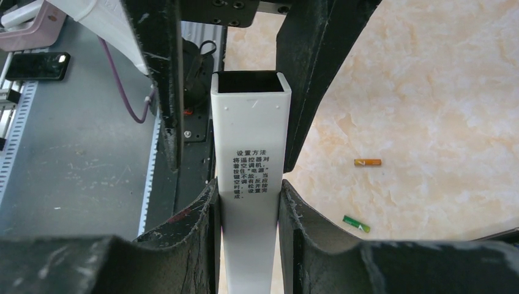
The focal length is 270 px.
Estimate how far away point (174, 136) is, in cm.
11.1
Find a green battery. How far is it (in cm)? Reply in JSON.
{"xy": [354, 223], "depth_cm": 42.6}
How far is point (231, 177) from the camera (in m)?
0.11
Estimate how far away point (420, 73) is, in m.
0.48
